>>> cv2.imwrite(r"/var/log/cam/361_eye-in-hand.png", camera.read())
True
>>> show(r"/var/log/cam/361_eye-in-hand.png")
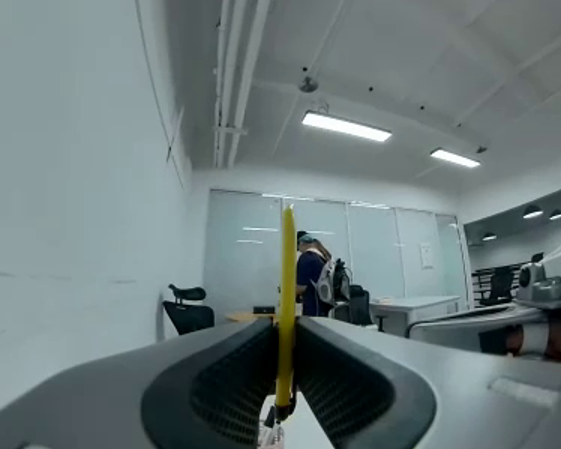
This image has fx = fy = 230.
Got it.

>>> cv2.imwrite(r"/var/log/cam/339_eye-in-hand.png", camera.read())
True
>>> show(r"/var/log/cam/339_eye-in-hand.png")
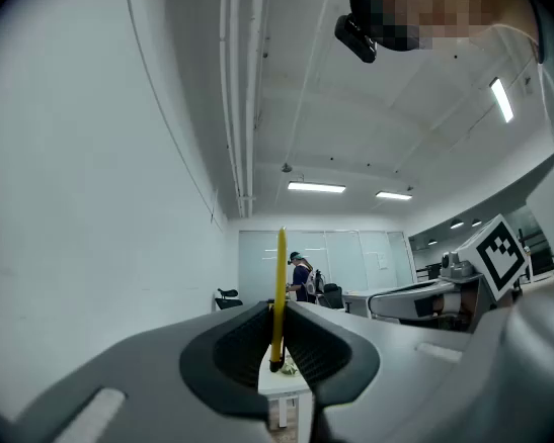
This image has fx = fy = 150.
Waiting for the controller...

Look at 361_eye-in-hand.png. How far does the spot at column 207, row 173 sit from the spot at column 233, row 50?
Roughly 186 centimeters in a straight line.
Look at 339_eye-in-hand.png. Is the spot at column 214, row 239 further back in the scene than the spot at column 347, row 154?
nope
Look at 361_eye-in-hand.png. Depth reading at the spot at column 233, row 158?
Depth: 287 centimeters.
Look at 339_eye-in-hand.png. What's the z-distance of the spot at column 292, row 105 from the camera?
The spot at column 292, row 105 sits about 220 centimeters away.
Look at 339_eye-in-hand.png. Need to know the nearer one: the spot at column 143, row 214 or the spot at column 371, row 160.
Pretty sure it's the spot at column 143, row 214.
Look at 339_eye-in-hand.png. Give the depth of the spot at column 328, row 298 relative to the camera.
About 280 centimeters from the camera.
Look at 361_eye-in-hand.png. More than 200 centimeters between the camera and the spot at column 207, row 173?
yep
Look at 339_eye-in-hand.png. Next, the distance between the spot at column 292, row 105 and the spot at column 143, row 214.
Around 260 centimeters, point to point.
